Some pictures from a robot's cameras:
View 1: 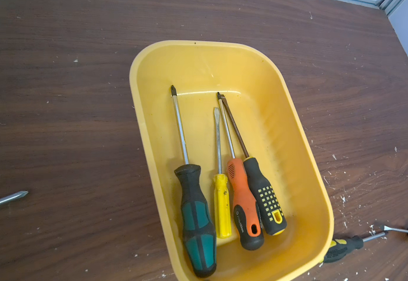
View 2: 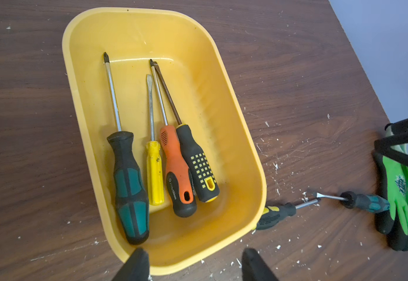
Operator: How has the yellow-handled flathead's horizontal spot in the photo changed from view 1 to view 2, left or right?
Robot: left
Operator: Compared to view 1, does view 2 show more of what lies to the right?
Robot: yes
